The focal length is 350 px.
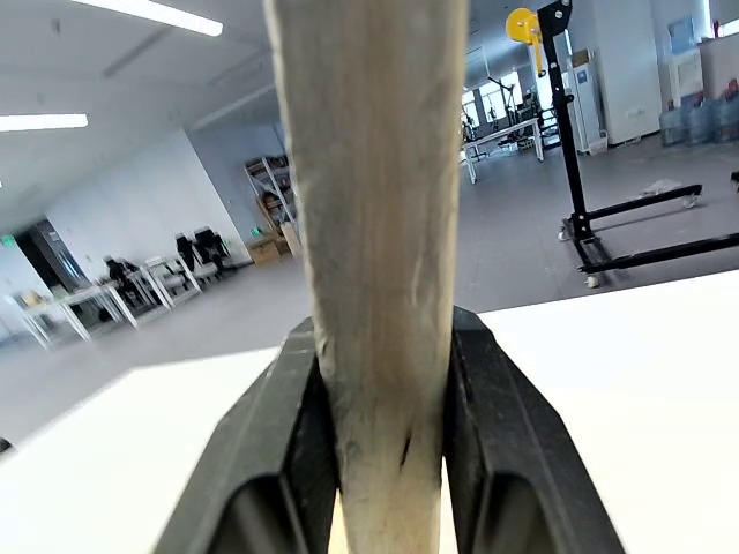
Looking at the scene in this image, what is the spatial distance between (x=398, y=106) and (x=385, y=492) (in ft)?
0.238

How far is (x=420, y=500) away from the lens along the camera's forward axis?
7.6 centimetres

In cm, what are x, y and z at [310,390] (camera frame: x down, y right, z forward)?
(1.7, -1.3, 6.3)

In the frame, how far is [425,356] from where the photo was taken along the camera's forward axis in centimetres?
6.2

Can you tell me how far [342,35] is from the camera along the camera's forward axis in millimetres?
49

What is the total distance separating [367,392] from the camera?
6.3 cm

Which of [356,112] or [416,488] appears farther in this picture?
[416,488]

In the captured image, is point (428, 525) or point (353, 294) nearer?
point (353, 294)

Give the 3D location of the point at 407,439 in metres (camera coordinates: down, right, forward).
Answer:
(0.028, 0.005, 0.068)

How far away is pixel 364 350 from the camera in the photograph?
0.061 meters

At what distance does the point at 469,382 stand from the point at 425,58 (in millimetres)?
52

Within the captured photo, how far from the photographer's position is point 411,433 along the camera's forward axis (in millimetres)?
67

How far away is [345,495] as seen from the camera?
7.5cm

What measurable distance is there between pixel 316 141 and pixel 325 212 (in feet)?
0.035

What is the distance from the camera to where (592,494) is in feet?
0.168

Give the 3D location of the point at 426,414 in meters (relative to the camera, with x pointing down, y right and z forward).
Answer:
(0.023, 0.009, 0.067)

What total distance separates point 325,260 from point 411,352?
2.2 cm

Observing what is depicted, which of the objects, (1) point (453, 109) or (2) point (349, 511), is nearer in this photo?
(1) point (453, 109)

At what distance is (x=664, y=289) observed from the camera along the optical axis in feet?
1.273

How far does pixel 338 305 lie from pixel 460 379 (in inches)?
1.01

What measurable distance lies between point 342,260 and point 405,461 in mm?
43
